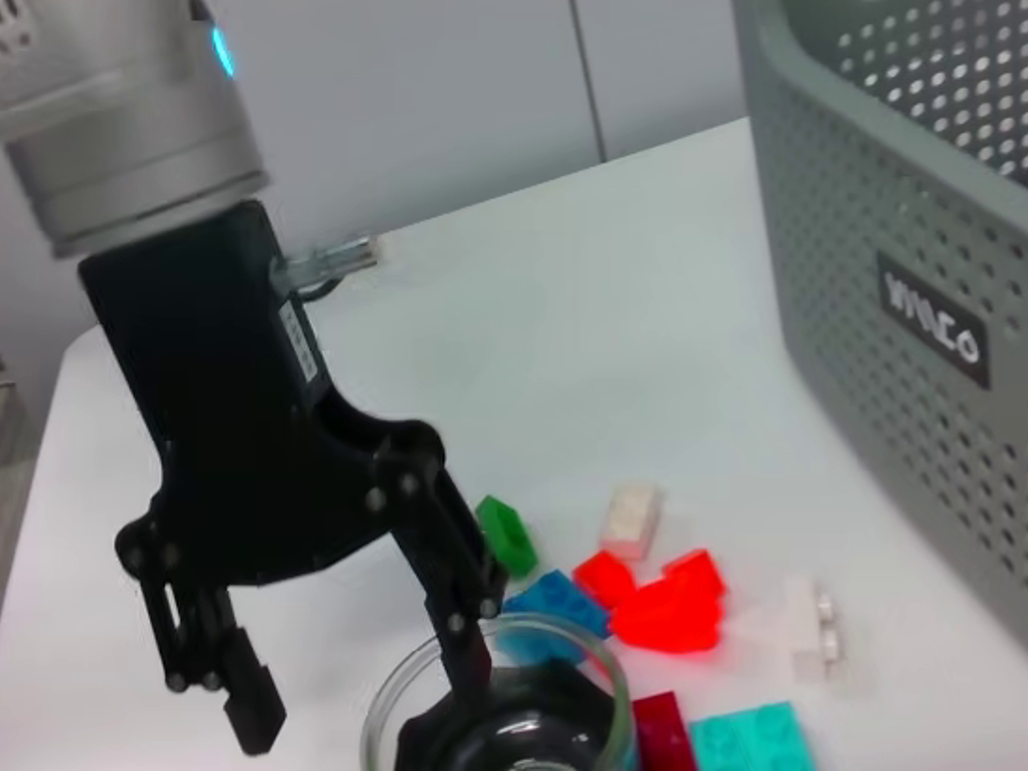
Looking at the picture, what's the actual width of the white block @ [633, 516]?
1.8 cm
